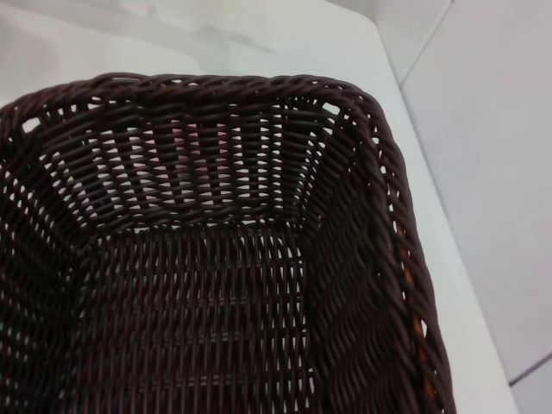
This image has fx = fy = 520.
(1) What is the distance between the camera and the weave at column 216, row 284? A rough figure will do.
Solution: 38 centimetres
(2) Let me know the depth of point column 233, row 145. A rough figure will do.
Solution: 36 centimetres
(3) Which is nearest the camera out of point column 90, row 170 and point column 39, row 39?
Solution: point column 90, row 170
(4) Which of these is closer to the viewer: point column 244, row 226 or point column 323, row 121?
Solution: point column 323, row 121
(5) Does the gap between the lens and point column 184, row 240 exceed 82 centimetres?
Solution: no
